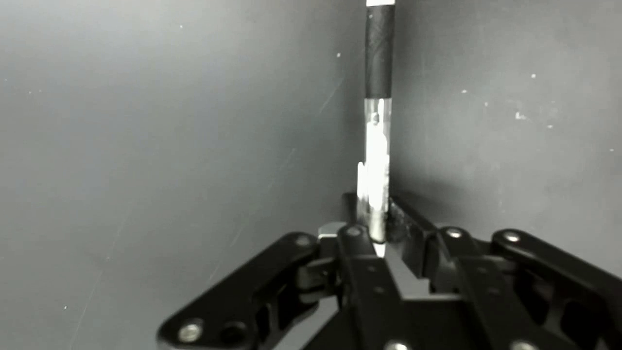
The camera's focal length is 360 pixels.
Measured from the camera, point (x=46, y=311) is 0.237m away.
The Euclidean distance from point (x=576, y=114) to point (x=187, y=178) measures 0.198m.
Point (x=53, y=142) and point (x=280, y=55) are 0.140m apart.
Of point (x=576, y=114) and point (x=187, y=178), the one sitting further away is point (x=187, y=178).
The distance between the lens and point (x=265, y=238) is 0.203m.
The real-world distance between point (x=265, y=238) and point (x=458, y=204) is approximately 0.107m.
